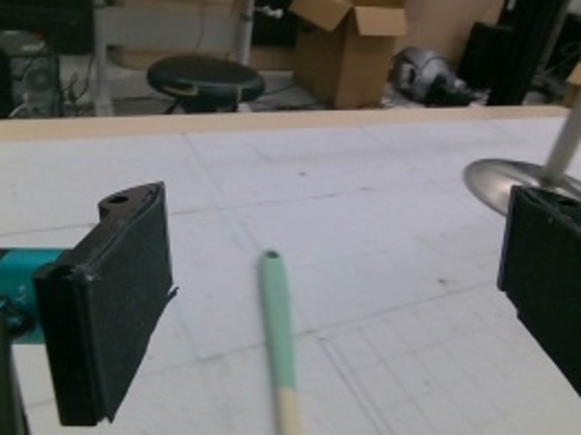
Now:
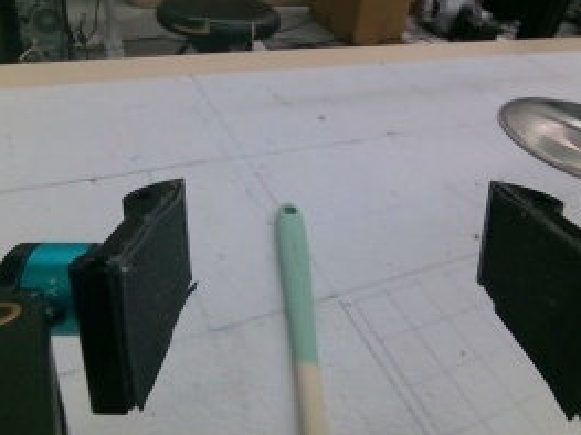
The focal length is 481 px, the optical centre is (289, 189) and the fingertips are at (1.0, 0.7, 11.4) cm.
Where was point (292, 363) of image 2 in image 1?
[273, 390]
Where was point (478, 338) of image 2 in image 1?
[441, 371]
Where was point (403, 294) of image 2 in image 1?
[374, 331]
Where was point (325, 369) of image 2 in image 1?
[303, 396]
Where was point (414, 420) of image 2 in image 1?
out of view
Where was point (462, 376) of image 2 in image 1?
[427, 404]
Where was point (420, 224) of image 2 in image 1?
[391, 269]
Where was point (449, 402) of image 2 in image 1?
[415, 426]
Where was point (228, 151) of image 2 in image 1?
[216, 202]
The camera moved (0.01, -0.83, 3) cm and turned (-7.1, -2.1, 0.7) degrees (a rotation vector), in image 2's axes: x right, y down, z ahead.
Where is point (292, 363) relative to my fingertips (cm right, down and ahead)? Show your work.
In image 1: (273, 390)
Lens distortion: small
With the camera's turn undone = (273, 390) rotated by (7.1, 2.1, -0.7) degrees = (293, 323)
Shift in y = 323 - 363 = -40 px
Pixels from centre = 323 - 189 = 134 px
Depth = (focal length * move down - pixels from centre * move ahead) / shift = (481 * (-0.83) - 134 * 3) / (-40) = (-399.23 - 402) / (-40) = -801.23 / (-40) = 20.0 cm
Right of the camera = (x - centre x) * depth / focal length = (292 - 289) * 20.0 / 481 = 0.1 cm
Down from the camera = (y - centre y) * depth / focal length = (363 - 189) * 20.0 / 481 = 7.2 cm
Offset = (right, down, depth) - fingertips = (0.1, 7.2, 20.0) - (1.0, 0.7, 11.4) = (-0.9, 6.5, 8.6) cm
Would the fingertips close on that exact spot? no
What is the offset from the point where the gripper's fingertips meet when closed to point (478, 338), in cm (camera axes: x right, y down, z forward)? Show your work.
In image 1: (441, 371)
Lens distortion: small
With the camera's turn undone = (441, 371) rotated by (7.1, 2.1, -0.7) degrees = (456, 305)
Shift in y = 305 - 338 = -33 px
Pixels from centre = 305 - 189 = 116 px
Depth = (focal length * move down - pixels from centre * move ahead) / shift = (481 * (-0.83) - 116 * 3) / (-33) = (-399.23 - 348) / (-33) = -747.23 / (-33) = 22.6 cm
Right of the camera = (x - centre x) * depth / focal length = (478 - 289) * 22.6 / 481 = 8.9 cm
Down from the camera = (y - centre y) * depth / focal length = (338 - 189) * 22.6 / 481 = 7.0 cm
Offset = (right, down, depth) - fingertips = (8.9, 7.0, 22.6) - (1.0, 0.7, 11.4) = (7.9, 6.3, 11.2) cm
Would the fingertips close on that exact spot? no
